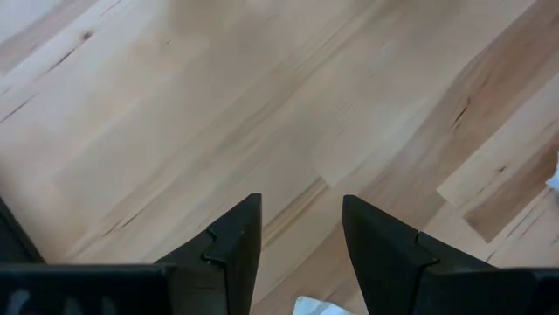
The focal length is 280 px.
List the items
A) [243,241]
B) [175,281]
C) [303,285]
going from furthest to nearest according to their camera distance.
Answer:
[303,285] → [243,241] → [175,281]

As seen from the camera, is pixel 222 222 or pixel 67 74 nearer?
pixel 222 222

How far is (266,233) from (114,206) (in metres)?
0.105

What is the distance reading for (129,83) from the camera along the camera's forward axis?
203 millimetres

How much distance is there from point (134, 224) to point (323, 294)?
0.131m

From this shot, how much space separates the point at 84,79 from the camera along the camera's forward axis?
20.5cm

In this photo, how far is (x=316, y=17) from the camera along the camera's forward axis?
0.203 meters

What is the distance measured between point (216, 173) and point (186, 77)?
0.239 ft

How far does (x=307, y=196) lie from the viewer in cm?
18.4

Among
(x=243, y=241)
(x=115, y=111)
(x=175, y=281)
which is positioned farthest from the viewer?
(x=115, y=111)

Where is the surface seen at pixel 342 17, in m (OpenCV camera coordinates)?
(0.044, -0.102, 0.202)

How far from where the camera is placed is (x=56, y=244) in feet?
0.617

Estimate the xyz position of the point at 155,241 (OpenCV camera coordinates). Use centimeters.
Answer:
(-8.2, 5.3, 18.5)

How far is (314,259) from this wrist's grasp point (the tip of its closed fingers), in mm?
82

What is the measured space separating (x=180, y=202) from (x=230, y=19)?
13.5cm

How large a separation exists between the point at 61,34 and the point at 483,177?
316 millimetres

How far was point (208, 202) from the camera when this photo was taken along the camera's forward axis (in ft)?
0.614

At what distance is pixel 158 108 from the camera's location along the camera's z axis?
0.199 meters

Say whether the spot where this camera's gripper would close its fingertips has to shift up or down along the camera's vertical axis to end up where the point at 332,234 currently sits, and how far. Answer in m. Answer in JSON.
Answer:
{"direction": "down", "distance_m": 0.028}

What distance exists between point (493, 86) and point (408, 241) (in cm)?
17.7

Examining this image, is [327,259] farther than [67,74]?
No

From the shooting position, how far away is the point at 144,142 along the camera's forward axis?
196mm

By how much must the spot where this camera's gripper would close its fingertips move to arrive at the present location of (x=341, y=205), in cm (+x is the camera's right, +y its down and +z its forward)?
(2.8, 1.0, 7.3)

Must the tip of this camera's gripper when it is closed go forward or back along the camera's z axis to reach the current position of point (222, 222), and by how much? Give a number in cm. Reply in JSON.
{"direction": "back", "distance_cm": 3.1}

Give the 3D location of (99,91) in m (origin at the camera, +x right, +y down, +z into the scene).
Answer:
(-0.132, -0.050, 0.203)

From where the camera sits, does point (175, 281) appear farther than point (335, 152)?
No

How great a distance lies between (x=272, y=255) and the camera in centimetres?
18.0
